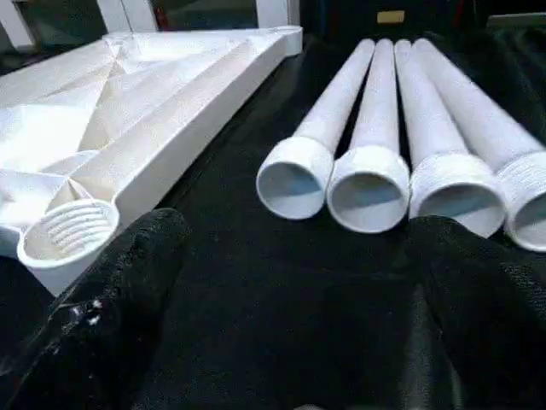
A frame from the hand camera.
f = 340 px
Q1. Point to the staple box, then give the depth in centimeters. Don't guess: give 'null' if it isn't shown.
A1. null

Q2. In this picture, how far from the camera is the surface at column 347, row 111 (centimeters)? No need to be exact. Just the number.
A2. 31

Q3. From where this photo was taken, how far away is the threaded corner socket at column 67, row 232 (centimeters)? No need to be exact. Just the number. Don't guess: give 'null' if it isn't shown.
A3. 20

